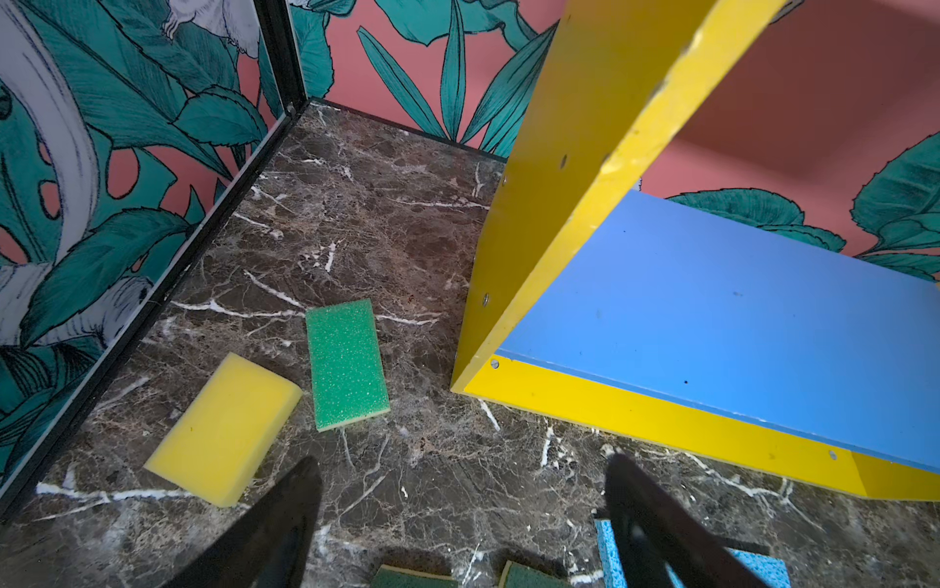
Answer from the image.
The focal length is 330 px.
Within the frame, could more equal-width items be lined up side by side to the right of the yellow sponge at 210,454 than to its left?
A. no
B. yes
B.

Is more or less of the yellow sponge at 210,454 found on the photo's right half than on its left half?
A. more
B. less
B.

